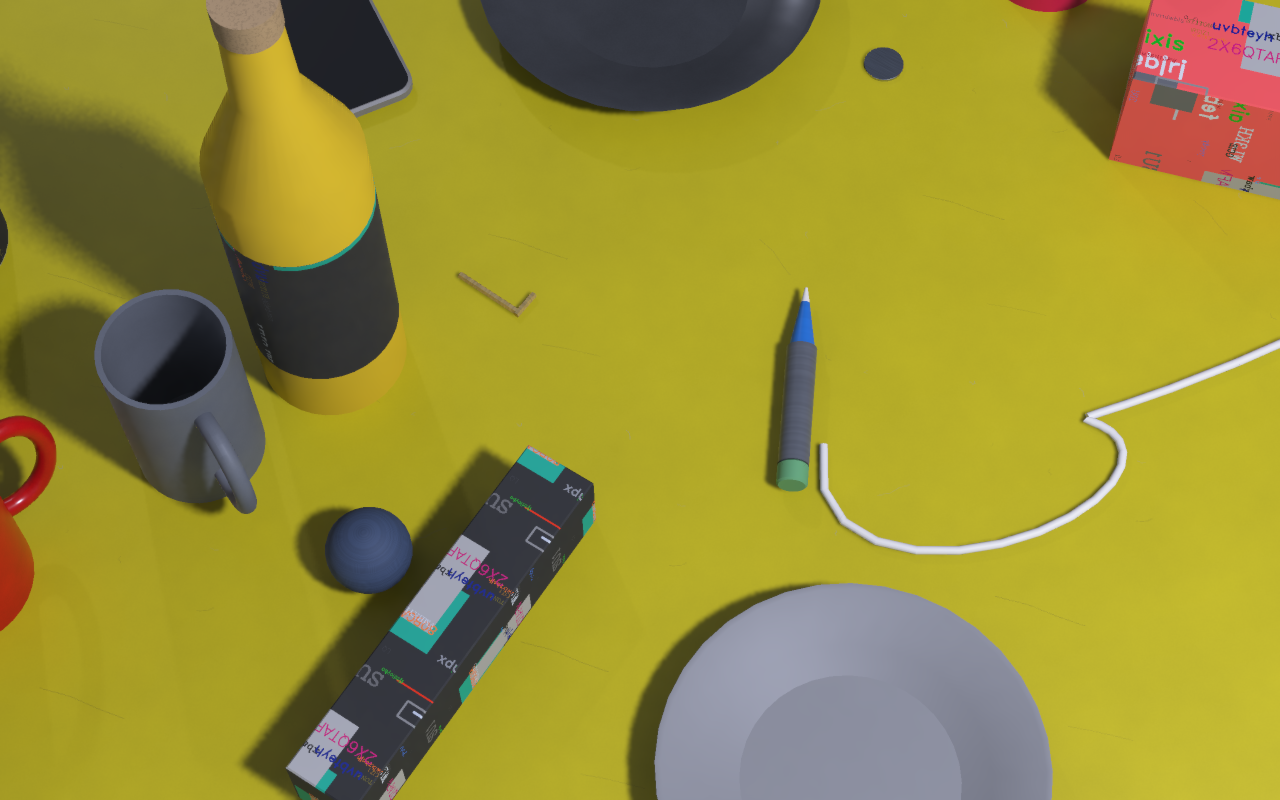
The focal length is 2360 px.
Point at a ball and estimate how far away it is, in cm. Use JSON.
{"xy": [368, 550], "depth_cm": 114.1}
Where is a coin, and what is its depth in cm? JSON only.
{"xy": [883, 64], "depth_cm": 131.6}
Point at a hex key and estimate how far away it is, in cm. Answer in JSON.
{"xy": [498, 298], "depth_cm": 124.8}
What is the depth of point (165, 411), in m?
1.108
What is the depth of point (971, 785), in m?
1.120
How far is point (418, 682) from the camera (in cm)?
110.6
